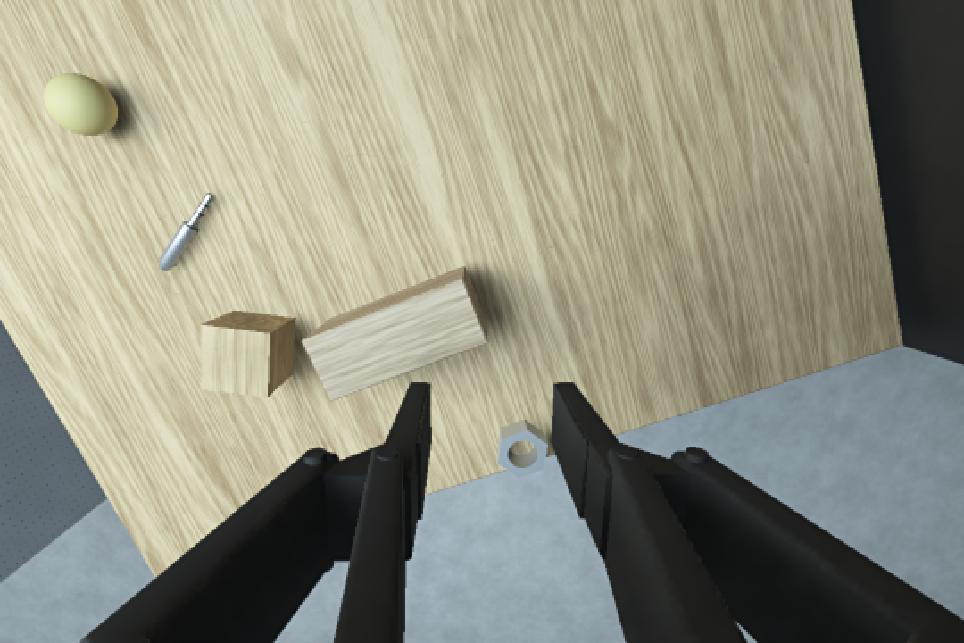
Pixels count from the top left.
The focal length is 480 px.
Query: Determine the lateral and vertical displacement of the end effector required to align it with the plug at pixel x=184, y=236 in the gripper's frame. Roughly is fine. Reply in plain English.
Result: Move 22 cm to the left and 4 cm up.
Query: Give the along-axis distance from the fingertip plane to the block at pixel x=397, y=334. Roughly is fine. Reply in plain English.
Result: 17 cm in the pointing direction.
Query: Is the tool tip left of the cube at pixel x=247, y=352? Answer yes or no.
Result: no
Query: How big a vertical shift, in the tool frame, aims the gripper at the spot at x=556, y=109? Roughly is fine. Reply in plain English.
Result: Move 13 cm up.
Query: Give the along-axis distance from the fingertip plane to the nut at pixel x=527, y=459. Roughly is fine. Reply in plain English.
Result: 22 cm ahead.
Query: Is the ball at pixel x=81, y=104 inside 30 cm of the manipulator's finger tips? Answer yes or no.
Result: no
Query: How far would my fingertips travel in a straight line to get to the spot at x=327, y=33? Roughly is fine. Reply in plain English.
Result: The spot at x=327, y=33 is 32 cm away.
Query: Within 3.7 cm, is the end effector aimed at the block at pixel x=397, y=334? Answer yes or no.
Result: no
